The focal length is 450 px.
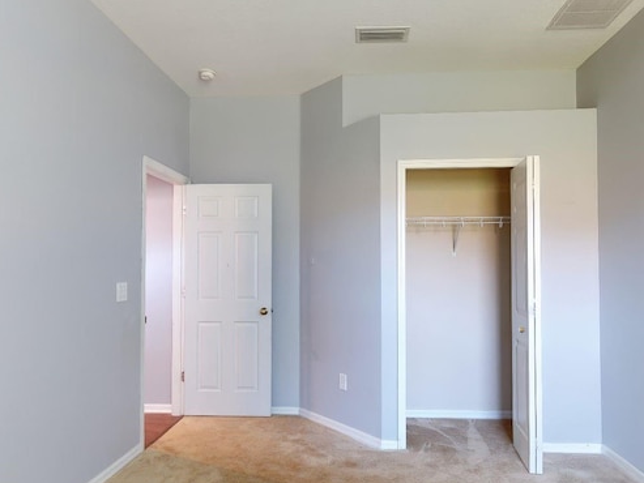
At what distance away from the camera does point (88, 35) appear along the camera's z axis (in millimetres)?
2692

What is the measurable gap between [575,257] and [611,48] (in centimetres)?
144

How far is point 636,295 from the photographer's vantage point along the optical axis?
271 centimetres

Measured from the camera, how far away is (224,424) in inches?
146

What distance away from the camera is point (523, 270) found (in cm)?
294

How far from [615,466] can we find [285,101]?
12.4 feet

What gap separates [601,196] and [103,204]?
3310mm

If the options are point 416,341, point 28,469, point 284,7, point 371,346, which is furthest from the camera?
point 416,341

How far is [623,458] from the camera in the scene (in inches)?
111

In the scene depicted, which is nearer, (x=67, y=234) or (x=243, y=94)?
(x=67, y=234)

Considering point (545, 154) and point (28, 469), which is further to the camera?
point (545, 154)

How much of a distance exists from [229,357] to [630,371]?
9.89 ft

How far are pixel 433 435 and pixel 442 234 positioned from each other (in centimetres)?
166

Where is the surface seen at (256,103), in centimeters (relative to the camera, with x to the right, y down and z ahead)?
(-60, -126, 417)

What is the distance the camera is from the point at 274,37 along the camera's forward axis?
3106mm

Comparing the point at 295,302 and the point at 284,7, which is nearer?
the point at 284,7

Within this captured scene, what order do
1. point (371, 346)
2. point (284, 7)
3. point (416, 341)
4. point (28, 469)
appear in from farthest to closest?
1. point (416, 341)
2. point (371, 346)
3. point (284, 7)
4. point (28, 469)

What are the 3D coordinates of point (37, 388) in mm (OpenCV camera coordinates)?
(-1390, 720, 2200)

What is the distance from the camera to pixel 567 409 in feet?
10.2

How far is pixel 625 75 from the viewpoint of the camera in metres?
2.89

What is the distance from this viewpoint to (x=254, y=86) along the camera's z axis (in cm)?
396

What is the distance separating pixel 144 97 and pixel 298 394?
9.00 ft

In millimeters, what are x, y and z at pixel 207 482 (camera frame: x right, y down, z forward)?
(-699, 1470, 2700)
